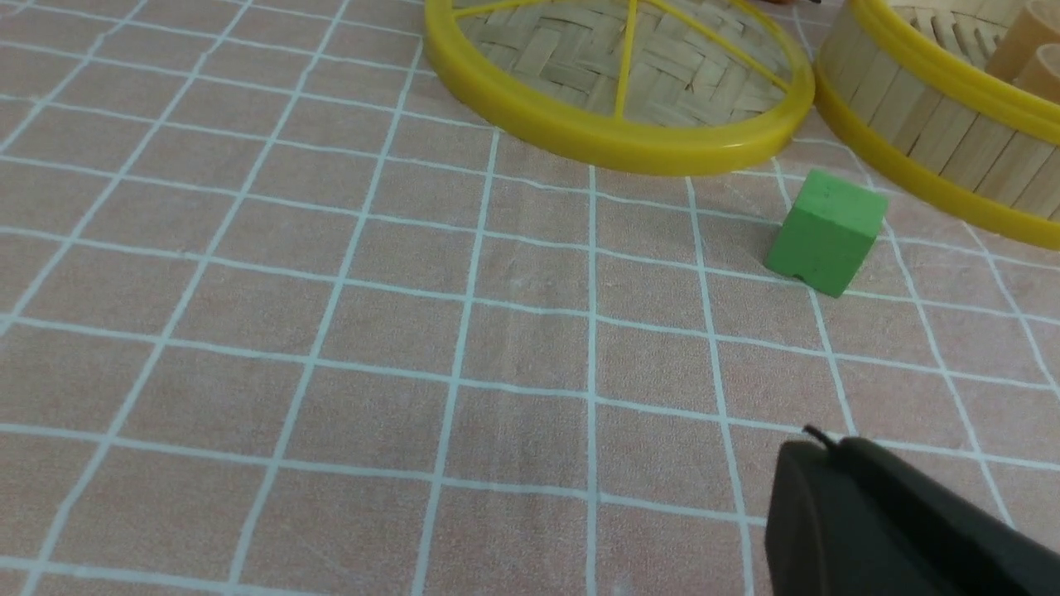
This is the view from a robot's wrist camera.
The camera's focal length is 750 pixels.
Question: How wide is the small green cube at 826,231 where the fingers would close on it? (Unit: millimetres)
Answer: Somewhere near 35 mm.

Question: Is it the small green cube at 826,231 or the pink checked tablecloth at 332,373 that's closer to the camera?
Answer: The pink checked tablecloth is nearer the lens.

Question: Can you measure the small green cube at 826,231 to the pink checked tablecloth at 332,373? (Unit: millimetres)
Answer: They're about 201 mm apart.

